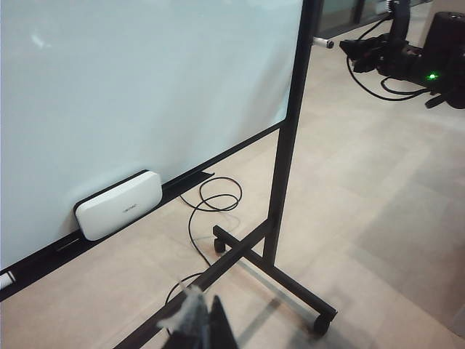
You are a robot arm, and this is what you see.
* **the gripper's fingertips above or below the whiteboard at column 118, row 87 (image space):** Below
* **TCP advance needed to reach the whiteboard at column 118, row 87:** 36.2 centimetres
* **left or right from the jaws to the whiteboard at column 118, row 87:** Left
